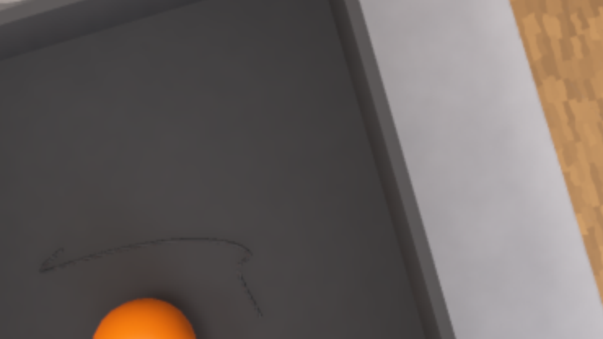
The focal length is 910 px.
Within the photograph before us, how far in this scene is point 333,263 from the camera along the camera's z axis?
2.334ft

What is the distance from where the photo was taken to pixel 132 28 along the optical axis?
688 mm

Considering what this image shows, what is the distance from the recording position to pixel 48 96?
69.5 centimetres

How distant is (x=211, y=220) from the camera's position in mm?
707

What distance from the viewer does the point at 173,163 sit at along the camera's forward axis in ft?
2.302

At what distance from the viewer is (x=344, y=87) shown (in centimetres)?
69.3

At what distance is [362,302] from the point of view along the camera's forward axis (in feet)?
2.347

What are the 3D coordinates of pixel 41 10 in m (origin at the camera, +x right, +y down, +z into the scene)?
(-0.138, -0.084, 0.472)

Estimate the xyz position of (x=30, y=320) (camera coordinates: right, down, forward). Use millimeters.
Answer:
(-215, 119, 719)

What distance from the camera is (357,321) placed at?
717 mm

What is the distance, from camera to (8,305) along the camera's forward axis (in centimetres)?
71.7
